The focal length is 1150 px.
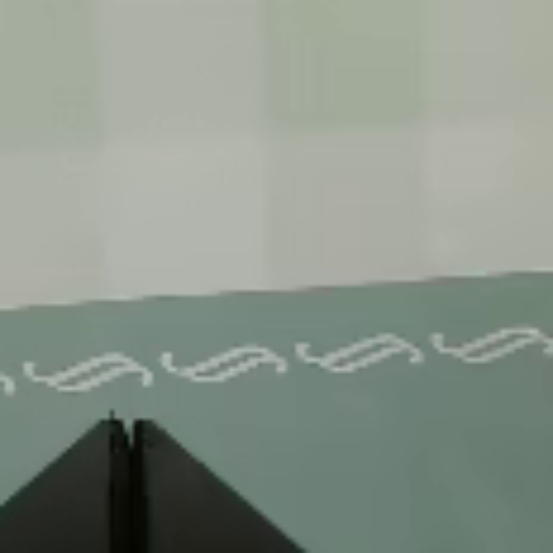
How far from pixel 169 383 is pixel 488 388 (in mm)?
85

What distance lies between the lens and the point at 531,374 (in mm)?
312

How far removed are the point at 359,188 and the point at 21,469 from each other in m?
0.11

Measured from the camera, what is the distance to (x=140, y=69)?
0.28 metres

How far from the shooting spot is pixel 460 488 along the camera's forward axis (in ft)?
1.04

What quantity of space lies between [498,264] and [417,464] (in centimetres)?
5.8

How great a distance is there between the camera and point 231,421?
11.87 inches

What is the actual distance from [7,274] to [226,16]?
0.273 feet

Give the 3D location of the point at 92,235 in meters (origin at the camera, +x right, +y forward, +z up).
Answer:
(-0.046, 0.284, 0.010)

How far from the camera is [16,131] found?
27.5 cm

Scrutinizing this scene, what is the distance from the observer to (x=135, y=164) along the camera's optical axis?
0.923 ft

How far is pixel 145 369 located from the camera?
29.4 centimetres

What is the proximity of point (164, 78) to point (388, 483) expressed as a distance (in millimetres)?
124

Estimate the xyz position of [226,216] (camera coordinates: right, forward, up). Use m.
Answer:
(-0.013, 0.288, 0.015)

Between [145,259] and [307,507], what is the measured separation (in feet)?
0.27

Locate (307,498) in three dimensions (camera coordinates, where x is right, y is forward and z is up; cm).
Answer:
(0.8, 31.0, -6.0)

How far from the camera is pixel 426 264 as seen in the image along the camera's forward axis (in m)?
0.30

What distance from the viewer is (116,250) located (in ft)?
0.94
